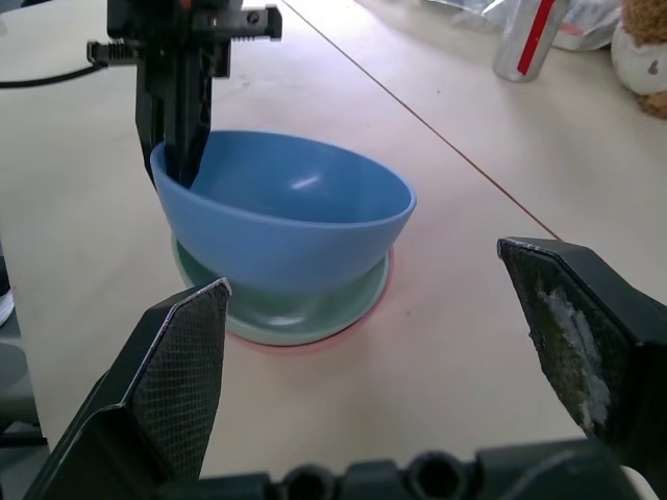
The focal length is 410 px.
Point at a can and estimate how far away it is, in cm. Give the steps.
Location: (527, 36)
Edge pixels: (505, 26), (550, 46)
Apparent span = sqrt((550 - 505)**2 + (46 - 26)**2) = 49 px
Actual span ~ 5.1 cm
Distance = focal length * actual span / apparent span = 410 * 5.1 / 49 = 42.7 cm
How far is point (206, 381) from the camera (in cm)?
8.3
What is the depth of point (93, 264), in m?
0.305
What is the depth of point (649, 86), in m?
0.409
